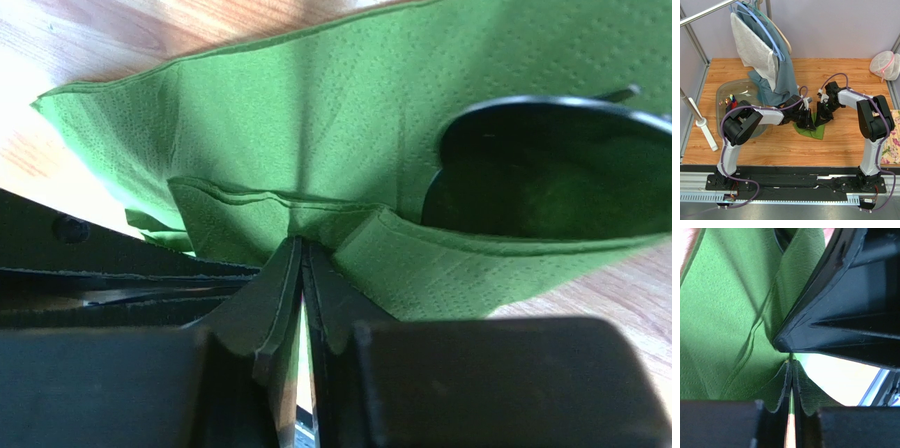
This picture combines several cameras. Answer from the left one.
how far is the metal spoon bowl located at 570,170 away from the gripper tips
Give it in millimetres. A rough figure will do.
87
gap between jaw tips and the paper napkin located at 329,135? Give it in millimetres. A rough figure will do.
53
